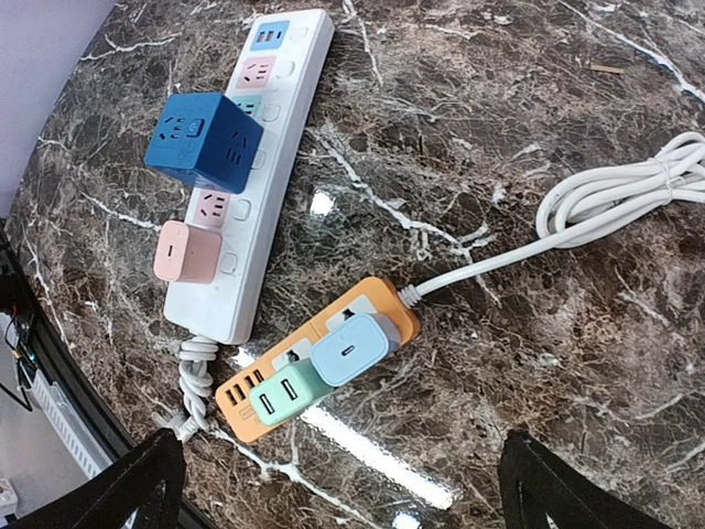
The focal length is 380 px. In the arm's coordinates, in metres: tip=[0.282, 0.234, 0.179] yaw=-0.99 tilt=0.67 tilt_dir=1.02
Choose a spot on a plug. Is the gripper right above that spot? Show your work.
Plug: pixel (366, 336)
Going straight down, the gripper lands at: (422, 373)
Offset right in the image ≈ -0.021 m
Offset up in the image ≈ 0.030 m
Image right, in the arm's axes = (cos(yaw), sin(yaw)) = (cos(-0.99), sin(-0.99)) = (0.549, -0.836)
Image up, in the arm's axes = (-sin(yaw), cos(yaw)) = (0.836, 0.549)
Move = offset right × image right + offset up × image up = -0.021 × (0.549, -0.836) + 0.030 × (0.836, 0.549) = (0.014, 0.034) m
Target = tip + move = (0.282, 0.234) + (0.014, 0.034) = (0.296, 0.268) m
Distance to move = √(0.014² + 0.034²) = 0.037 m
Lined up (within 0.02 m)? 0.037 ≥ 0.02, so no
